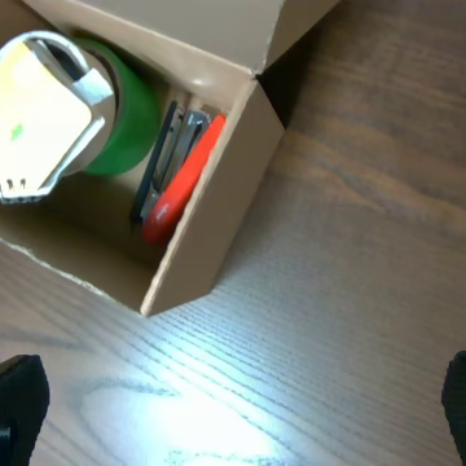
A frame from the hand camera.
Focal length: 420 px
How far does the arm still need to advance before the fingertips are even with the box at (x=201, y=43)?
around 0.156 m
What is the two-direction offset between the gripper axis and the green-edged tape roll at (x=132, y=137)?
left 0.077 m and up 0.010 m
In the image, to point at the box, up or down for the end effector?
up
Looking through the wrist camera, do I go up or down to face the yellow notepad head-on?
up
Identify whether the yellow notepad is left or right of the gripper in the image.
left
